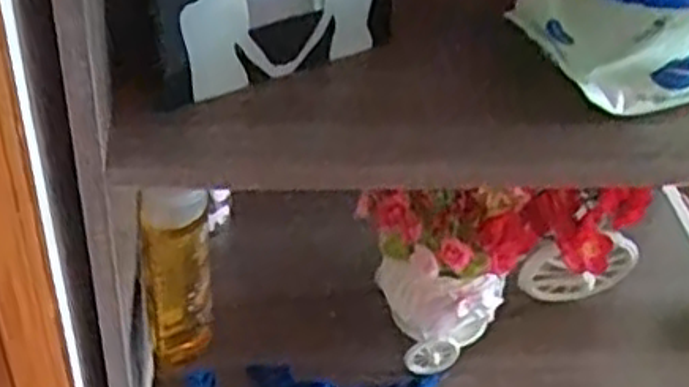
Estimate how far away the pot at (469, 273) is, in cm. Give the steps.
Edge pixels: (355, 214), (650, 205)
Actual size ≈ 26.2 cm
Apparent size = √((650 - 355)² + (214 - 205)²) = 295 px
Focal length ≈ 910 px
Distance = focal length · actual size / apparent size = 910 · 26.2 / 295 = 80.8 cm
